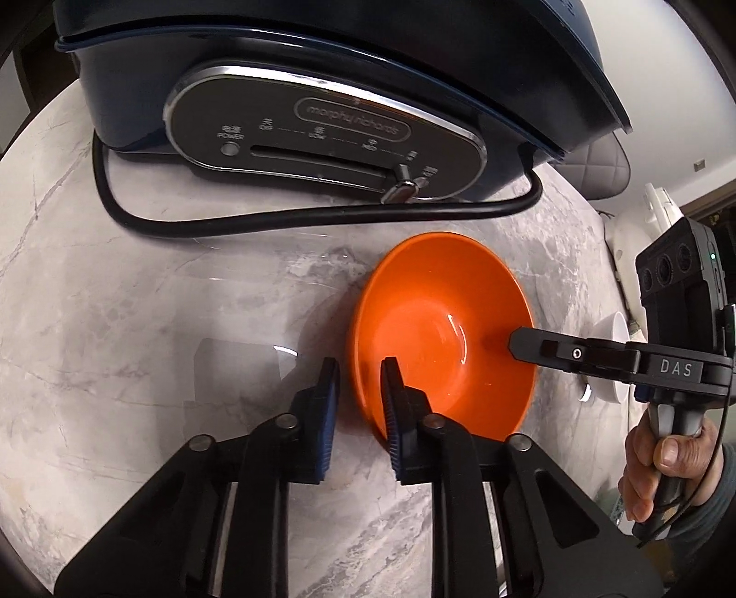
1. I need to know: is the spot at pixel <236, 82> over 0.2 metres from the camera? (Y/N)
N
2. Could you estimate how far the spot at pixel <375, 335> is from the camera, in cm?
About 16.7 centimetres.
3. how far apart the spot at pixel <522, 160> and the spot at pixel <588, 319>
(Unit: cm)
23.4 centimetres or so.
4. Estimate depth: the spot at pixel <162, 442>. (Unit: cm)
Roughly 11.7 centimetres from the viewpoint.
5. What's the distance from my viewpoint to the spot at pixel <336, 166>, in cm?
The depth is 14.7 centimetres.
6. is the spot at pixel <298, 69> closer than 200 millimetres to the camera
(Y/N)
Y
